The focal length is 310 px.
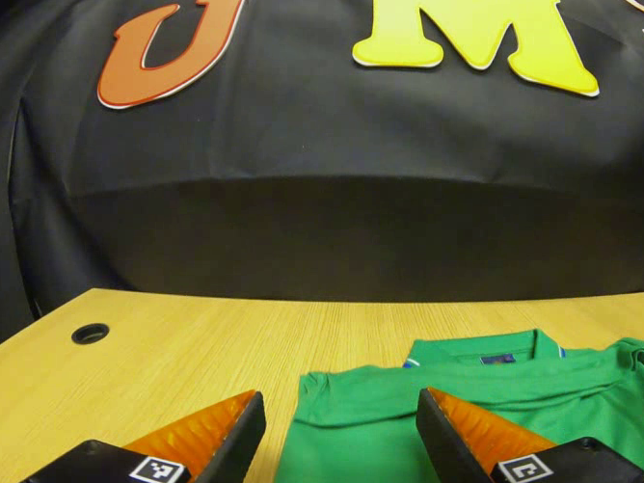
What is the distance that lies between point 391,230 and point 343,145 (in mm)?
117

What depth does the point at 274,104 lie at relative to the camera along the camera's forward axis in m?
0.32

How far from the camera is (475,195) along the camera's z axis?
0.30 m

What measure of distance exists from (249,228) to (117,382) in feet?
0.77

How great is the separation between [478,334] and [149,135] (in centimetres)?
48.6

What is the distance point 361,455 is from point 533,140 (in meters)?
0.38

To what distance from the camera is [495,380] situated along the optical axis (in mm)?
183

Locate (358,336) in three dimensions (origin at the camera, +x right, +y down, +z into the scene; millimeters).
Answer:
(34, 104, 281)

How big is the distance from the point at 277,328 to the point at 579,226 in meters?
0.39

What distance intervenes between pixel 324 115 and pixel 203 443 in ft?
1.11

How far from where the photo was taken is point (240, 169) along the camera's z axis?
33.4 centimetres

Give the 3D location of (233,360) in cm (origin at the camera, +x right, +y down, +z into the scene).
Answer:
(-8.0, 11.6, 24.5)

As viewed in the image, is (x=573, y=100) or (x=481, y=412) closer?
(x=481, y=412)

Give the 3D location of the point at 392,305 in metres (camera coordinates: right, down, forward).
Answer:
(0.082, 0.083, 0.344)

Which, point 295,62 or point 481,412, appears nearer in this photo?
point 481,412

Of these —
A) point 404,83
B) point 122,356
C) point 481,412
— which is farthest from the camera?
point 404,83

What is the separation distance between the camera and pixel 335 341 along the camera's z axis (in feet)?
0.90

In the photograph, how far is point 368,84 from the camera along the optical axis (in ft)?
1.00

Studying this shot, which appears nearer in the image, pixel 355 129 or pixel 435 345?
pixel 435 345

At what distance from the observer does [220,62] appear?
331mm

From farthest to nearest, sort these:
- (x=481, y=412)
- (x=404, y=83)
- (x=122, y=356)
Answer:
1. (x=404, y=83)
2. (x=122, y=356)
3. (x=481, y=412)

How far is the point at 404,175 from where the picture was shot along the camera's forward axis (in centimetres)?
30.6

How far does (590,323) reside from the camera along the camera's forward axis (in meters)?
0.25
